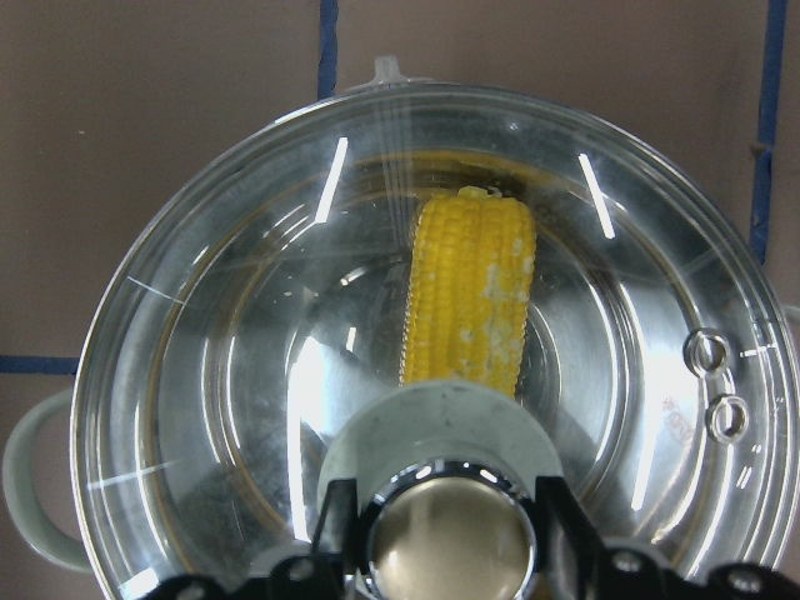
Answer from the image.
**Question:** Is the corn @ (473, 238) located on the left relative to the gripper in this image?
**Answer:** No.

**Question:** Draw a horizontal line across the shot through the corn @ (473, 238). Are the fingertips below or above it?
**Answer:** Below.

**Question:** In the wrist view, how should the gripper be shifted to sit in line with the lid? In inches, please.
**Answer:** 3.3 inches left / 1.3 inches up.

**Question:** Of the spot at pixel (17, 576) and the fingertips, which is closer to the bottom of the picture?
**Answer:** The spot at pixel (17, 576).

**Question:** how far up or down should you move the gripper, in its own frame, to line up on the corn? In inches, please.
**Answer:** 2.9 inches up.

